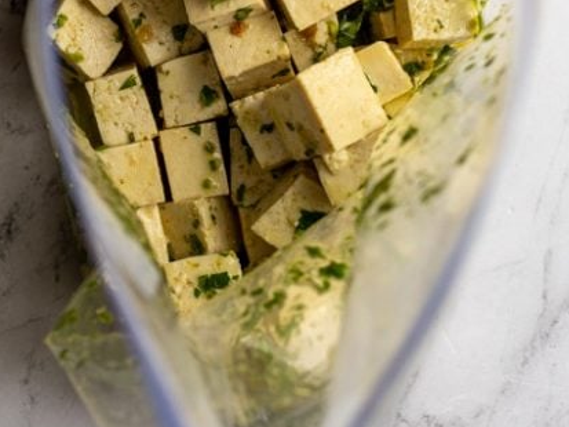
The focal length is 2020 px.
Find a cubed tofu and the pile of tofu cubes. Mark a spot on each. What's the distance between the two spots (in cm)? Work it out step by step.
Cubed tofu: pixel (325, 106), depth: about 43.9 cm
Pile of tofu cubes: pixel (255, 44), depth: about 45.7 cm
Gap across the image: about 2.0 cm
Depth gap = 45.7 - 43.9 = 1.8 cm
Straight-line distance = sqrt(gap across the image^2 + depth gap^2) = sqrt(2.0^2 + 1.8^2) = 2.7 cm
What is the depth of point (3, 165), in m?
0.50
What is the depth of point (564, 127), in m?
0.52
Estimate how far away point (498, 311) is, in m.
0.52
